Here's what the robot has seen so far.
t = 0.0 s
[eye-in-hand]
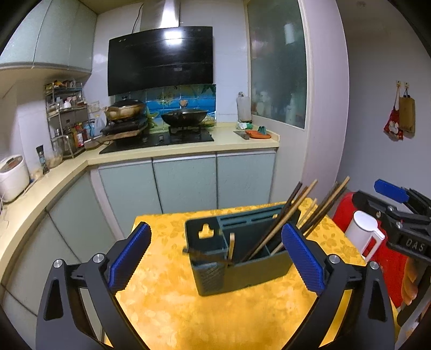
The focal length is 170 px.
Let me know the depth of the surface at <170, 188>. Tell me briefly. Looks like 0.969 m.
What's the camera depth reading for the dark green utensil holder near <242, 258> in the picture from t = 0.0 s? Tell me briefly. Looks like 0.293 m.
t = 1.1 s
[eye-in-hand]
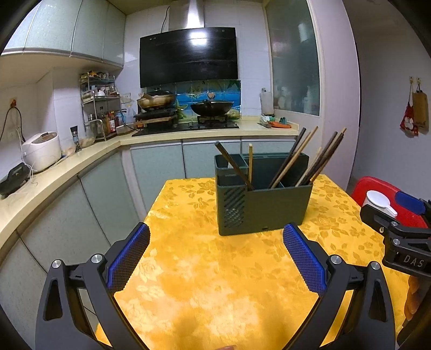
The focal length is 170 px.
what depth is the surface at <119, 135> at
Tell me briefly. Roughly 1.180 m from the viewpoint.
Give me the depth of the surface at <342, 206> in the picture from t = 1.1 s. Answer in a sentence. Its depth is about 0.396 m.
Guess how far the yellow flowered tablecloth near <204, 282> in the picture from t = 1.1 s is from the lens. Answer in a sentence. Its depth is about 0.248 m.
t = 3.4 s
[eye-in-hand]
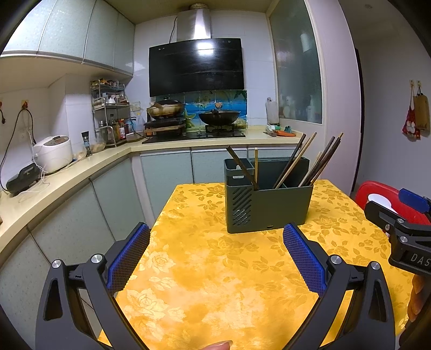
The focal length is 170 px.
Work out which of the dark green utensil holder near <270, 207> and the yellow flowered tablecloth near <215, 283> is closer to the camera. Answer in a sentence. It looks like the yellow flowered tablecloth is nearer.
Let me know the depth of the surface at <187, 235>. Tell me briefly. Around 0.386 m.
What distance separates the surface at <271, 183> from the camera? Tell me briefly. Somewhere near 0.379 m.
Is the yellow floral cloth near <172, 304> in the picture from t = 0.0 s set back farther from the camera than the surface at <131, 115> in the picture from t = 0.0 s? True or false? false
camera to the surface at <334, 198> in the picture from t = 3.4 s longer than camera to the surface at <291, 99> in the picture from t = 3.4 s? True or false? false
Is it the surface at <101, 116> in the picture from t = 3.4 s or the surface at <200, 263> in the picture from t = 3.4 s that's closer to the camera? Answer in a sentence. It looks like the surface at <200, 263> in the picture from t = 3.4 s is nearer.
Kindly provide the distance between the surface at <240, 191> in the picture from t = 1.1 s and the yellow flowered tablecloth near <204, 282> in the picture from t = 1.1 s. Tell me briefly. Roughly 0.179 m in a straight line.
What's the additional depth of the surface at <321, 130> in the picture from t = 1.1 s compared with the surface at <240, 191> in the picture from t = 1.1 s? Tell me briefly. 0.404 m more distance.
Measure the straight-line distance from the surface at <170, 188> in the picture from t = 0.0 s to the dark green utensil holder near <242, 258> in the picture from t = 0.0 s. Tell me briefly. 0.754 m or so.
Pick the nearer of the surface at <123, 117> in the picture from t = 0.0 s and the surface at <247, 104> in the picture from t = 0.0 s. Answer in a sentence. The surface at <123, 117> in the picture from t = 0.0 s sits closer.
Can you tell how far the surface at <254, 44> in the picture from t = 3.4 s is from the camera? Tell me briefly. Around 1.190 m.
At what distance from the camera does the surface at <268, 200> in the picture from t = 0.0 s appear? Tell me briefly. Close to 1.154 m.
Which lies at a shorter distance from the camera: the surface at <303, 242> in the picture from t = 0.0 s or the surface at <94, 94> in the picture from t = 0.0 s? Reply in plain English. Closer: the surface at <303, 242> in the picture from t = 0.0 s
